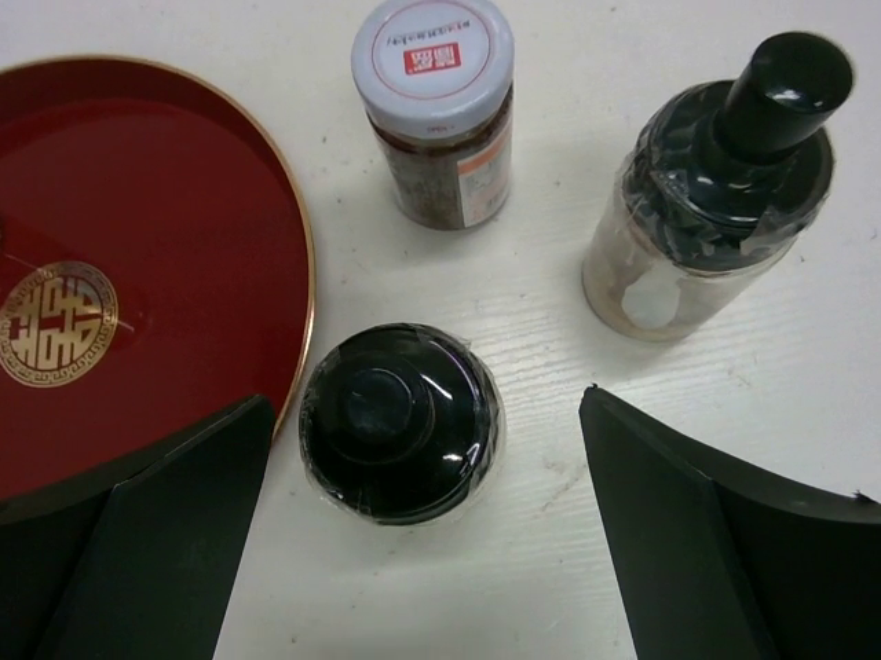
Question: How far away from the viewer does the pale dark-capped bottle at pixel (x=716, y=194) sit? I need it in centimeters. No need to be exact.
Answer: 16 centimeters

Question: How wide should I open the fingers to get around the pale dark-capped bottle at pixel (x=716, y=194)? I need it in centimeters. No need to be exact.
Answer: 6 centimeters

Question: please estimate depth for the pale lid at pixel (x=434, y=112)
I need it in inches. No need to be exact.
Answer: 8 inches

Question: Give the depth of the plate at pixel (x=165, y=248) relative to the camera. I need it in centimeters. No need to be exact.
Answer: 29 centimeters

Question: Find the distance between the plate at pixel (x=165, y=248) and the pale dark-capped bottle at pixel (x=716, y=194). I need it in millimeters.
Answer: 268 millimeters

